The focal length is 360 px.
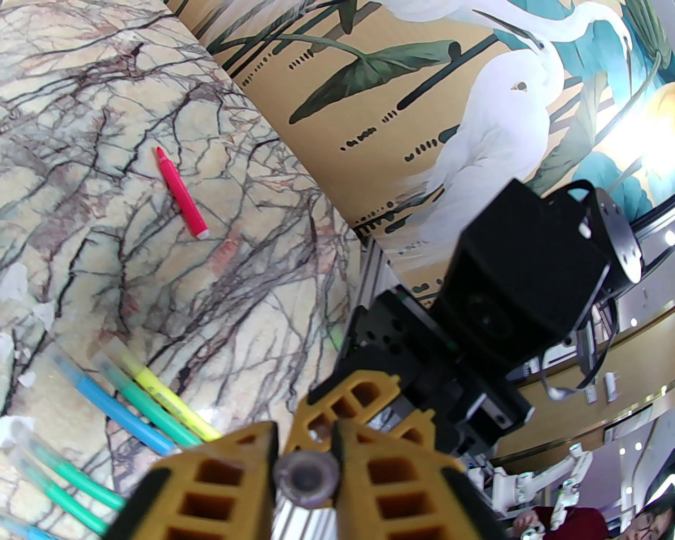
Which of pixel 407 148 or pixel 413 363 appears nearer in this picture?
pixel 413 363

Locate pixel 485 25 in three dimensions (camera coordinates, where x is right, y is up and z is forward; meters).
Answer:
(0.317, 0.412, 0.446)

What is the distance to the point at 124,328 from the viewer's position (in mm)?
265

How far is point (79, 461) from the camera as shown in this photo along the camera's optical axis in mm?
181

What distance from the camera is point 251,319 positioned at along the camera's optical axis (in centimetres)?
38.6

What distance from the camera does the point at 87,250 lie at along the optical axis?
0.263 m

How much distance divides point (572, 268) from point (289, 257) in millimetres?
427

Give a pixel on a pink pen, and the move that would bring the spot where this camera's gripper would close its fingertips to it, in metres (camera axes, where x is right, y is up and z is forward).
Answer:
(182,195), offset (-0.129, 0.115, 0.271)

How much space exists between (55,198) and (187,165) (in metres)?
0.183

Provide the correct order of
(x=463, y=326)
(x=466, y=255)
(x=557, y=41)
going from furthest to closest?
(x=557, y=41), (x=463, y=326), (x=466, y=255)

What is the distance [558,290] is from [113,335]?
29.5 centimetres

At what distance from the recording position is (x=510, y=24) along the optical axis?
427 mm

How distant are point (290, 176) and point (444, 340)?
478 mm

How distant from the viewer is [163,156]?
363mm

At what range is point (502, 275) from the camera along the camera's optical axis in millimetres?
78

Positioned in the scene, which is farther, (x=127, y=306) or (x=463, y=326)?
(x=127, y=306)

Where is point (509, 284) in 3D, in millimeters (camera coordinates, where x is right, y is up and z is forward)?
(51, -6, 77)

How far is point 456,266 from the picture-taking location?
0.309ft
